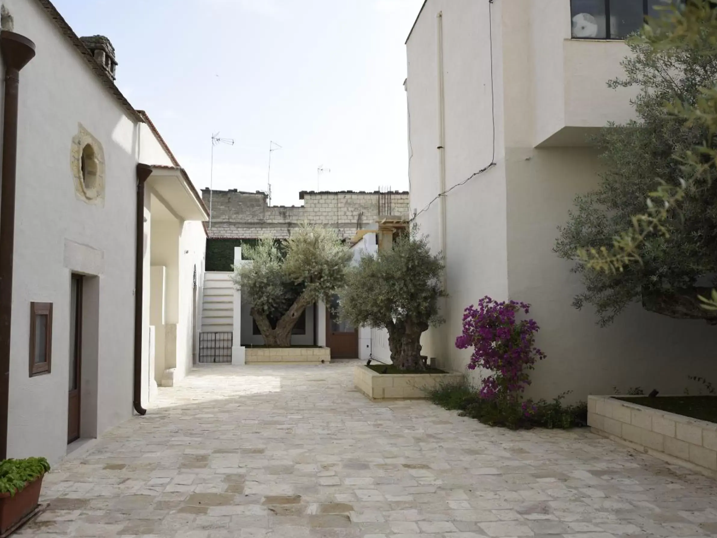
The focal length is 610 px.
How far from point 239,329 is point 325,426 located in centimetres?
994

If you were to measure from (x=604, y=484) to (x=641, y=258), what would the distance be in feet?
7.75

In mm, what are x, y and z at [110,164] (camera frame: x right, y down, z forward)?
(-2941, -1234, 7167)

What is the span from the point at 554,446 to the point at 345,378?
7474 millimetres

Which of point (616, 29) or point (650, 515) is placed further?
point (616, 29)

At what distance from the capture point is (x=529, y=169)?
326 inches

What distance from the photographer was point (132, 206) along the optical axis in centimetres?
817

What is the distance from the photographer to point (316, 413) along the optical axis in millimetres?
8782

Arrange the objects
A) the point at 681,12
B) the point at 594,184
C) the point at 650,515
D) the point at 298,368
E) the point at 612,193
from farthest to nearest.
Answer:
the point at 298,368 > the point at 594,184 > the point at 612,193 > the point at 650,515 > the point at 681,12

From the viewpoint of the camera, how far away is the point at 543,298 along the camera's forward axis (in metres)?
8.20

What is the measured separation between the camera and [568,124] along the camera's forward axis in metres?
7.33

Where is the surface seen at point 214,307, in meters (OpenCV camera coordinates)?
(-4.30, 1.15, 18.07)

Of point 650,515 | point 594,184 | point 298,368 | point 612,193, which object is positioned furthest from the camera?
point 298,368

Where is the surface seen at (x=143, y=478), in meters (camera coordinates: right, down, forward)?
(-1.85, 1.81, 5.18)

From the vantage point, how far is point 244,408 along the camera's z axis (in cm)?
910

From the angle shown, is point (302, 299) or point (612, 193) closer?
point (612, 193)

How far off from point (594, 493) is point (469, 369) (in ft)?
14.3

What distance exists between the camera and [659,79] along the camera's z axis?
686cm

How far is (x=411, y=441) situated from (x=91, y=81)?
5.26 m

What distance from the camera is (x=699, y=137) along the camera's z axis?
565cm

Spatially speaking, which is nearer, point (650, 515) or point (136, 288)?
point (650, 515)

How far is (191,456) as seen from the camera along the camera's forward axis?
19.7 feet

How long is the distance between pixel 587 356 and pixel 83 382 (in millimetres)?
6241
